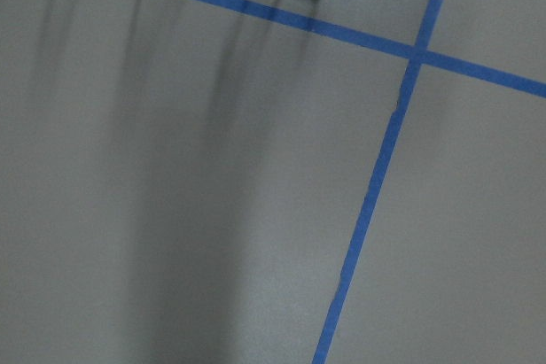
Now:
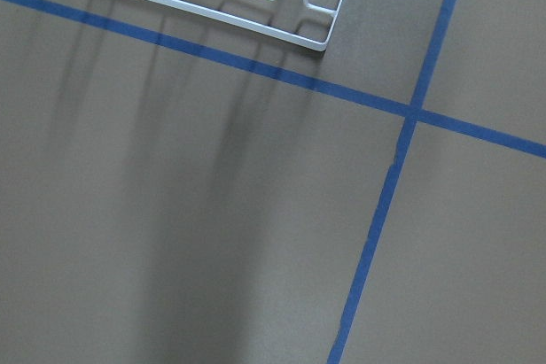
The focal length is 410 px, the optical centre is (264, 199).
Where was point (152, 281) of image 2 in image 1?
[145, 238]
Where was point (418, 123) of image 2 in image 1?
[423, 66]
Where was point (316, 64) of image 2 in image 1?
[314, 2]
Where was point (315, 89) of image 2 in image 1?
[312, 31]
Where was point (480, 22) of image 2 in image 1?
out of view
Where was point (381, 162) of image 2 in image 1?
[383, 109]
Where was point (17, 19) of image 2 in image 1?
out of view
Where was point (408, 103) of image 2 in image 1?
[412, 44]
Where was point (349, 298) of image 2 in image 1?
[349, 251]
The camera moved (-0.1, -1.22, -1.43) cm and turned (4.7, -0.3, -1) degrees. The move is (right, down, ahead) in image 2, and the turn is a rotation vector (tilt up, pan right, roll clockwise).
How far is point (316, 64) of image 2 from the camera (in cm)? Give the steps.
Match in image 1: (314, 2)
Lens distortion: small
Without the rotation = (314, 2) rotated by (-4.7, 0.3, 1) degrees = (317, 43)
Disparity in y = 43 - 64 = -21 px
Pixels from centre = 43 - 199 = -156 px
Depth = (focal length · move down - pixels from centre · move ahead) / disparity = (410 · (-1.22) - (-156) · (-1.43)) / (-21) = (-500.2 - 223.08) / (-21) = -723.28 / (-21) = 34.4 cm
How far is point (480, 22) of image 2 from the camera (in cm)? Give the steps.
Match in image 1: out of view, so can't triangulate
Estimated depth ≈ 32.7 cm
